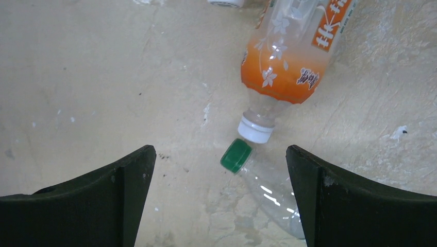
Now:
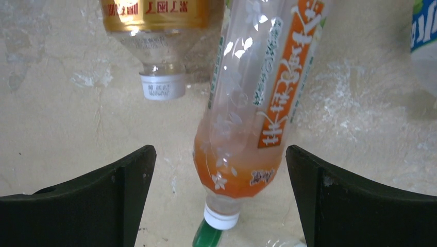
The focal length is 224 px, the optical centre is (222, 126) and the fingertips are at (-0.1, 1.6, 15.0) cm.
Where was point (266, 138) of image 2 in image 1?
[320, 38]
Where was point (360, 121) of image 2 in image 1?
[397, 58]
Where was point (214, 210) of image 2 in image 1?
[250, 120]
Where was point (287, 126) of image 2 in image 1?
[337, 35]
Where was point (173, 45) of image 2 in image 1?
out of view
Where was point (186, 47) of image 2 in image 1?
out of view
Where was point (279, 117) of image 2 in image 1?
[334, 20]
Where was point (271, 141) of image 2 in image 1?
[322, 43]
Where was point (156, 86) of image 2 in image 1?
out of view
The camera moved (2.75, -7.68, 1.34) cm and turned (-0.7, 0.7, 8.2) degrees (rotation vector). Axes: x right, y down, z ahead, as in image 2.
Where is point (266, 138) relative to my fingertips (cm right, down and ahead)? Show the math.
In image 1: (320, 38)
Lens distortion: small
With the camera's turn undone = (320, 38) rotated by (0.7, -0.7, -8.2) degrees = (304, 22)
Disparity in y = 22 - 138 = -116 px
Pixels from centre = 22 - 126 = -104 px
Depth = (focal length * move down - pixels from centre * move ahead) / disparity = (224 * (-7.68) - (-104) * 1.34) / (-116) = (-1720.32 - (-139.36)) / (-116) = -1580.96 / (-116) = 13.6 cm
Right of the camera = (x - centre x) * depth / focal length = (266 - 222) * 13.6 / 224 = 2.7 cm
Down from the camera = (y - centre y) * depth / focal length = (138 - 126) * 13.6 / 224 = 0.7 cm
From the fingertips = (right, down, depth) - fingertips = (2.7, 0.7, 13.6) - (-0.1, 1.6, 15.0) = (2.8, -0.9, -1.4) cm
Would closing now pinch that exact spot? maybe
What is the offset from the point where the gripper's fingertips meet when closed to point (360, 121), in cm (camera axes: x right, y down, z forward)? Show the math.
In image 1: (397, 58)
Lens distortion: small
With the camera's turn undone = (397, 58) rotated by (0.7, -0.7, -8.2) degrees = (382, 32)
Disparity in y = 32 - 121 = -89 px
Pixels from centre = 32 - 126 = -94 px
Depth = (focal length * move down - pixels from centre * move ahead) / disparity = (224 * (-7.68) - (-94) * 1.34) / (-89) = (-1720.32 - (-125.96)) / (-89) = -1594.36 / (-89) = 17.9 cm
Right of the camera ≈ 11.2 cm
Down from the camera ≈ -0.4 cm
From the fingertips = (right, down, depth) - fingertips = (11.2, -0.4, 17.9) - (-0.1, 1.6, 15.0) = (11.3, -2.0, 2.9) cm
Would closing now pinch that exact spot? no
